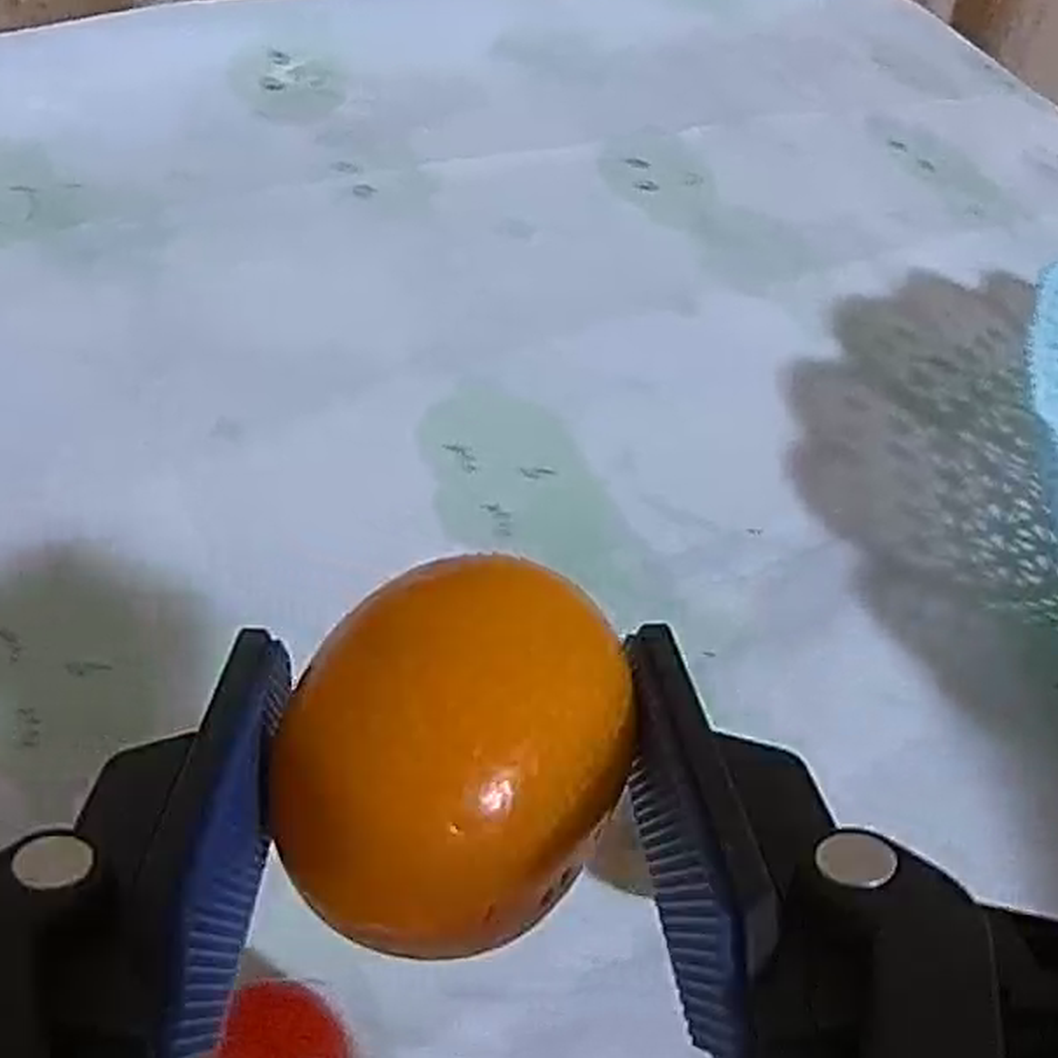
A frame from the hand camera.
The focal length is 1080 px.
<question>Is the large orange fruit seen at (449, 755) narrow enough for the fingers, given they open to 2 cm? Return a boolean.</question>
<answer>False</answer>
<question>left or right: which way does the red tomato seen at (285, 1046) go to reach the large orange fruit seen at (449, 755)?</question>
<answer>Right</answer>
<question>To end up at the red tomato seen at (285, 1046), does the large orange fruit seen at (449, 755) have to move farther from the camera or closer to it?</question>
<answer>Farther</answer>
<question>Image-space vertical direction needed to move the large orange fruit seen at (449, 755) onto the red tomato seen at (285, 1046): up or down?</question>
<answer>Down</answer>
